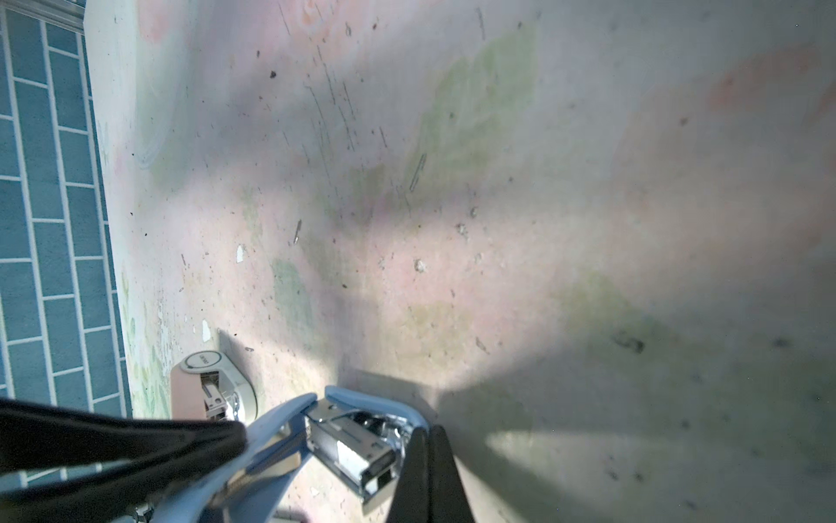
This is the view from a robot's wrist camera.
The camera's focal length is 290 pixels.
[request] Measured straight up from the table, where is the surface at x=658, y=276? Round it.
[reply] 0cm
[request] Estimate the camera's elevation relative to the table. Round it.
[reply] 8cm
